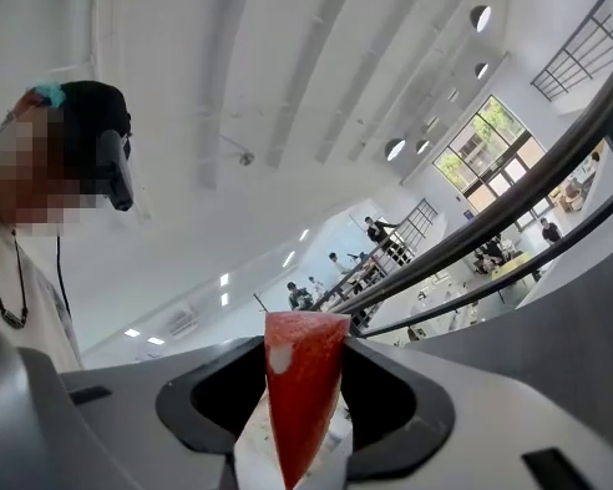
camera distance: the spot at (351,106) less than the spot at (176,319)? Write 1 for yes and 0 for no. 1
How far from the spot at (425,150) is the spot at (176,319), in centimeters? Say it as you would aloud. Nine hundred fifty centimetres.
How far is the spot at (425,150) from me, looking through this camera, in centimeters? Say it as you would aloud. Four hundred seventy-eight centimetres.
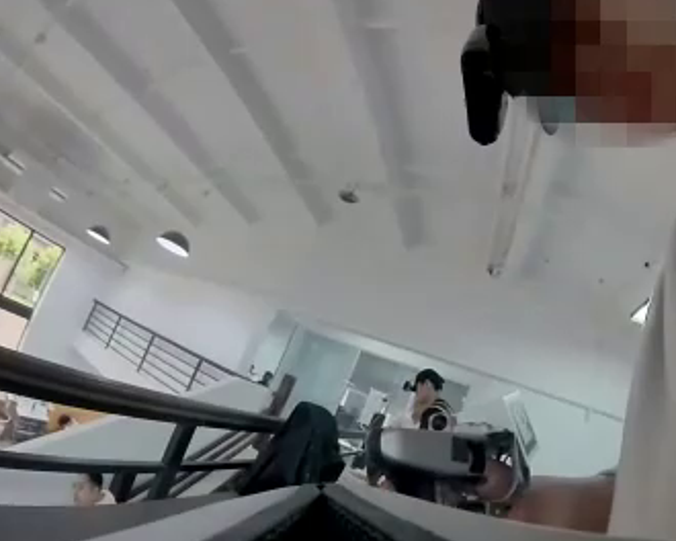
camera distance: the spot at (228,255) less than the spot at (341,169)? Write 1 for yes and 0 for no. 0
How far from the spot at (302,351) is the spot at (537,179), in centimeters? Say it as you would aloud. Four hundred twenty centimetres.
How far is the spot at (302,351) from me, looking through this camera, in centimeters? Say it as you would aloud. Five hundred fifteen centimetres.
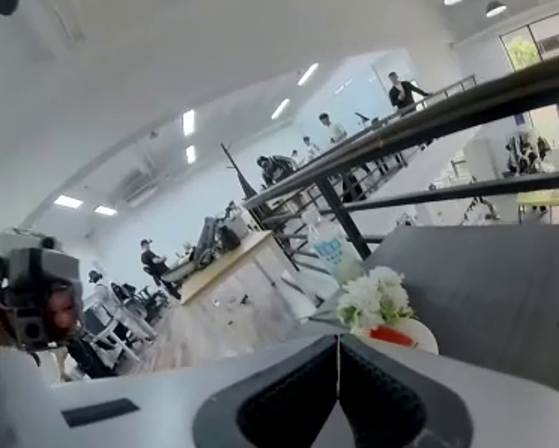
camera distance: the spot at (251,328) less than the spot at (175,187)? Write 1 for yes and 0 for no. 1
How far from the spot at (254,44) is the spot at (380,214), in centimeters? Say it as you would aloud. Two hundred fifty-eight centimetres.
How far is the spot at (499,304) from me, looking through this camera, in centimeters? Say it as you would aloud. Twenty centimetres.
